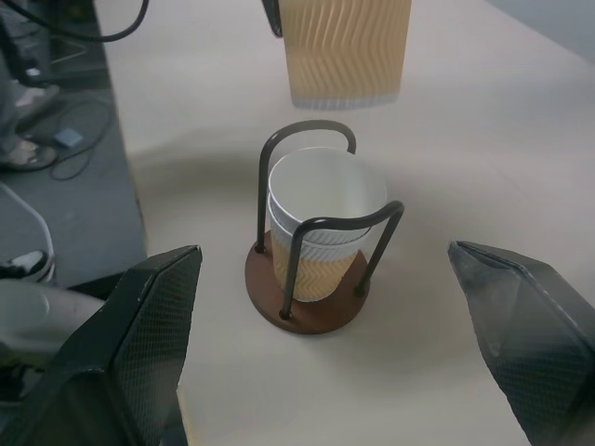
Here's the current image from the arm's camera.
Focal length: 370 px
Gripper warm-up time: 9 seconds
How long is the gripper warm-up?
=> 9 seconds
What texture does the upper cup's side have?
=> It has a ribbed surface with fine vertical ridges.
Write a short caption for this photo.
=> A tan and white cup sits in a brown holder on a pale tabletop.
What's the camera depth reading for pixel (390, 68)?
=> Approximately 0.192 m
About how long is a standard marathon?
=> About 42 kilometres
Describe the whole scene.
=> A pale table holds a brown holder with dark looped rods and a cup inside it, and another ribbed tan cup appears at the top edge. Dark gripper fingers come in from both sides. Cables and a grey floor can be seen at the left.
